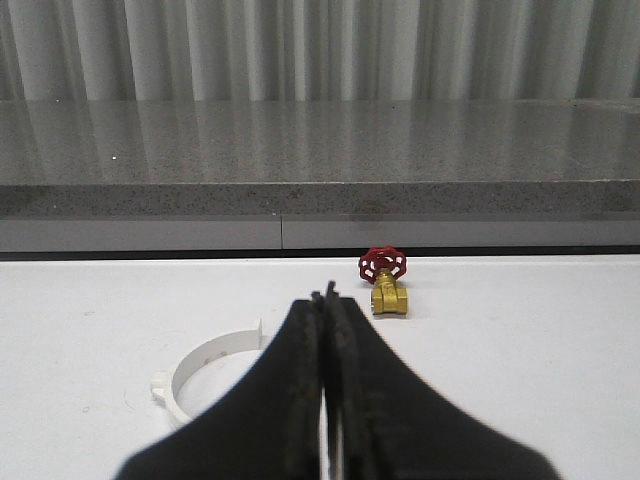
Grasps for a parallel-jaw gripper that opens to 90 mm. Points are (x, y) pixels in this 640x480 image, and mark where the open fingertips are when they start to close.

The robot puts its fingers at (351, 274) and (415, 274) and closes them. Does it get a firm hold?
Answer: Yes

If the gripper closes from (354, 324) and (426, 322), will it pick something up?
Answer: No

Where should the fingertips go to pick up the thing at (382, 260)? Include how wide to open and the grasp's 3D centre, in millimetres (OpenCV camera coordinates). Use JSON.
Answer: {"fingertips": [[357, 283], [413, 284]], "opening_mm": 57, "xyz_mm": [66, 68, 501]}

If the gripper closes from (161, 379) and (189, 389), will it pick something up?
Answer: Yes

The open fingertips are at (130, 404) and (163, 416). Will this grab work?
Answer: No

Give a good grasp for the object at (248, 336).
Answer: [[159, 376], [194, 388]]

